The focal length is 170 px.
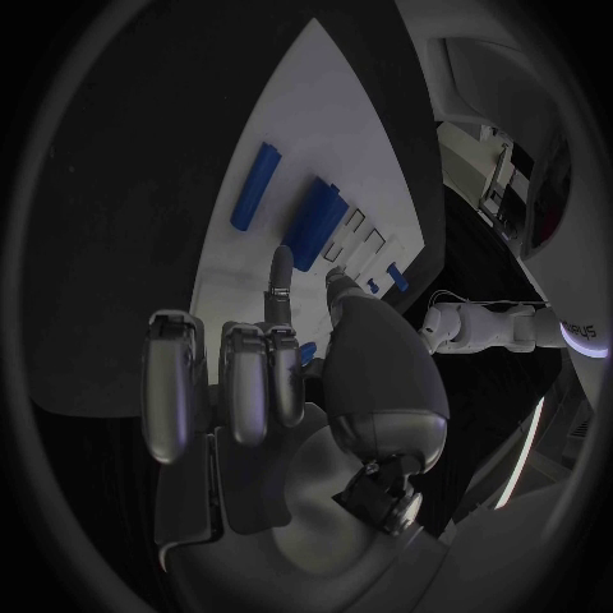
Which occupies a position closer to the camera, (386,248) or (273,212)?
(273,212)

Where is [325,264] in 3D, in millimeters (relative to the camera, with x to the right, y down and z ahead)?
(28, -40, 208)

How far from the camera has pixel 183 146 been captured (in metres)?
0.07

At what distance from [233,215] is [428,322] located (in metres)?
0.52

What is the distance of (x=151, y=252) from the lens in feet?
0.33

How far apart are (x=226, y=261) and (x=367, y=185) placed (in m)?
0.15

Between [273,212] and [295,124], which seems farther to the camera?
[273,212]

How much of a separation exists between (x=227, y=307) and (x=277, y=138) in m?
0.13

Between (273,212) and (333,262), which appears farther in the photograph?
(333,262)

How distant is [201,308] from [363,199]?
0.623 ft

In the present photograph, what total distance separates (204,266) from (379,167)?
0.18m

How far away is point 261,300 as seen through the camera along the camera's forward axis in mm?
189

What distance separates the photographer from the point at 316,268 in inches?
8.01

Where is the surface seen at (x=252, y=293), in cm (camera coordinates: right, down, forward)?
(-5.2, -1.1, 17.5)

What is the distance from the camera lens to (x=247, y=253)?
0.14m

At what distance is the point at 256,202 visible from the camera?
0.338 ft

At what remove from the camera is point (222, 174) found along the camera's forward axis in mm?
97

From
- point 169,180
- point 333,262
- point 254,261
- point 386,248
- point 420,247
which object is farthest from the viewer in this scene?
point 420,247

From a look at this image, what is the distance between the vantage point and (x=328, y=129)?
4.08 inches

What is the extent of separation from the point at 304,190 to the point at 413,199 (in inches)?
7.27

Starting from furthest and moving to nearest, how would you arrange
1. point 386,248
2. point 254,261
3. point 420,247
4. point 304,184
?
point 420,247 > point 386,248 > point 254,261 > point 304,184

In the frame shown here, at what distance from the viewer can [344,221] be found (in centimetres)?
16.8

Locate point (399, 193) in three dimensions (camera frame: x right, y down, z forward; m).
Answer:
(0.124, -0.115, 0.183)
